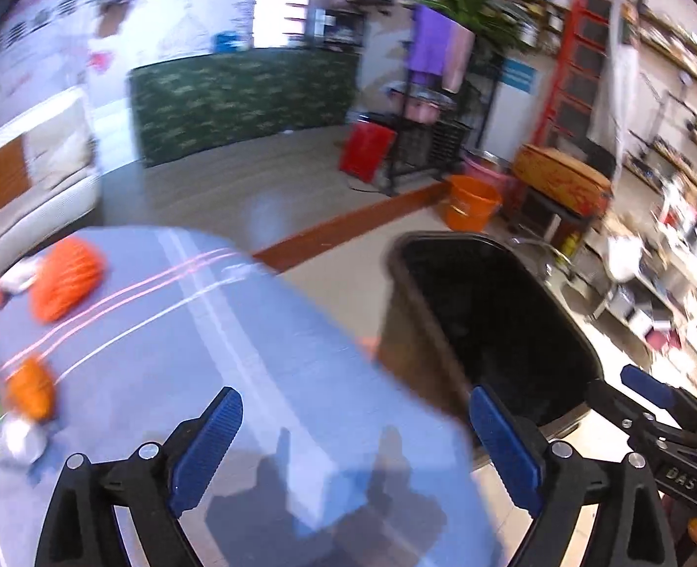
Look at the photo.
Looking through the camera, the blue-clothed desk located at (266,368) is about 180 millimeters away.
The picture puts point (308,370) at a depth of 182 millimeters.
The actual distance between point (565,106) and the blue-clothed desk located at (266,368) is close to 1982 millimeters.
